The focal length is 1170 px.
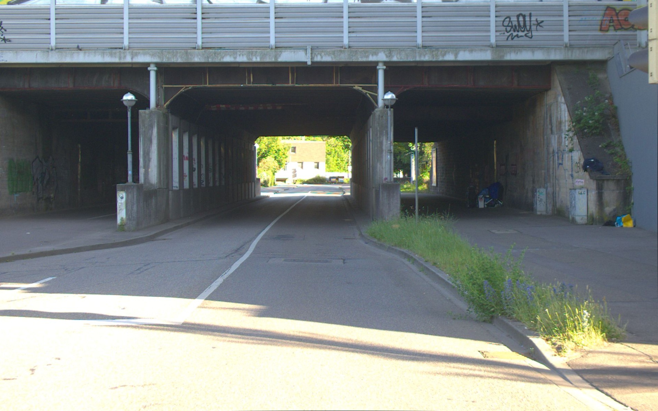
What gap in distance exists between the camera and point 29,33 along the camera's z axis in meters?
40.2

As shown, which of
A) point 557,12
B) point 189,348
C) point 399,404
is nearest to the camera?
point 399,404

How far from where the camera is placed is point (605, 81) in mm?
39377

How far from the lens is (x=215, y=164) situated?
176 feet

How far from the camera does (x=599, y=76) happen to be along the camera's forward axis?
3961 centimetres

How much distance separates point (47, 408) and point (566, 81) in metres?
34.8

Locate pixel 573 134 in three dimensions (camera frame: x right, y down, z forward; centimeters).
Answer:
(836, -225, 3987)

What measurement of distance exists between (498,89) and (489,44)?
3748 millimetres

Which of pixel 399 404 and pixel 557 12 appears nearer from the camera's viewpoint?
pixel 399 404

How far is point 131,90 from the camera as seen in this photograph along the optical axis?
43.2 metres

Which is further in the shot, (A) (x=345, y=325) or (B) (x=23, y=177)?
(B) (x=23, y=177)

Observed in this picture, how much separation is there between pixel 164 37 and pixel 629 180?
16.3 meters

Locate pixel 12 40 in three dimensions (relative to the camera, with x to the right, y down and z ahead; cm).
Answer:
(-1076, -547, 4025)

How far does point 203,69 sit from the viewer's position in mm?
41868

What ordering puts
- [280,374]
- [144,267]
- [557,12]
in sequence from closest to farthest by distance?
[280,374] < [144,267] < [557,12]

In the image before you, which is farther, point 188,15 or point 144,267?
point 188,15

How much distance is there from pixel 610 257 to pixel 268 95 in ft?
84.1

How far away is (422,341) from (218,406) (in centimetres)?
399

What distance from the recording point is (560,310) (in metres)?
12.4

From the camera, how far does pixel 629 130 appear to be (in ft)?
121

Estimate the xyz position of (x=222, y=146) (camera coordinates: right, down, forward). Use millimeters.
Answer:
(-5035, -2650, 56947)

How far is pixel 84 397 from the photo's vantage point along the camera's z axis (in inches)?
334

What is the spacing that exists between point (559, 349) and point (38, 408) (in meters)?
5.26
